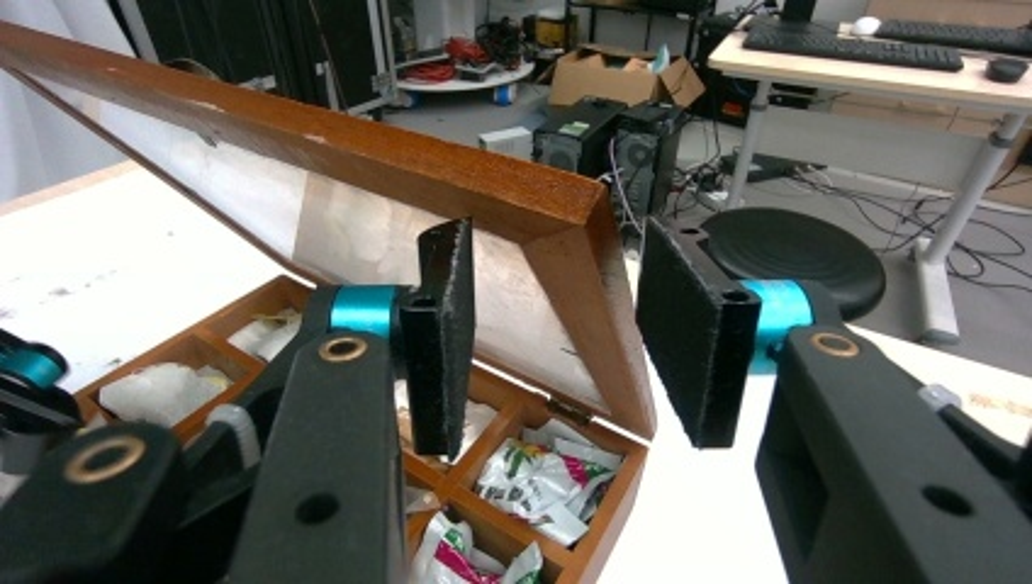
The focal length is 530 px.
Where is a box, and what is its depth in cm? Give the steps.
Location: (590, 74)
Edges: (553, 73), (697, 78)
Size in the image = sqrt((697 - 553)**2 + (78 - 73)**2) = 144 px
Real size ~ 67.8 cm
Distance = focal length * real size / size in the image = 530 * 67.8 / 144 = 249.5 cm
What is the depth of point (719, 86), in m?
2.580
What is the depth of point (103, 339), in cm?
37.6
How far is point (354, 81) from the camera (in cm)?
241.8
